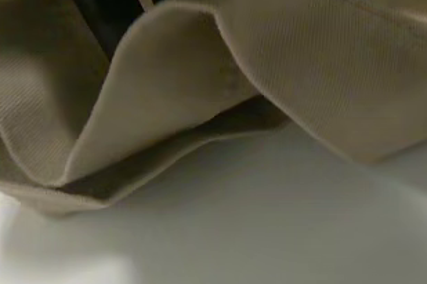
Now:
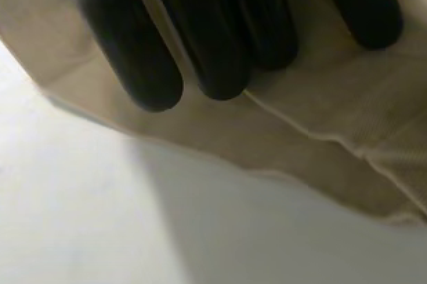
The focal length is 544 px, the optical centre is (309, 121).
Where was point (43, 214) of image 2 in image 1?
out of view
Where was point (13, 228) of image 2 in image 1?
out of view
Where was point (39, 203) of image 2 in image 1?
out of view
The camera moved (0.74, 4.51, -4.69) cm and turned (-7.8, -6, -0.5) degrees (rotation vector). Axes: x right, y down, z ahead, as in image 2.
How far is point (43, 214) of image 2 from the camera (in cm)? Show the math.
In image 1: out of view, so can't triangulate
Depth by eye ≈ 15.1 cm
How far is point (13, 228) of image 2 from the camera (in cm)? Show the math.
In image 1: out of view, so can't triangulate
Depth by eye ≈ 15.2 cm
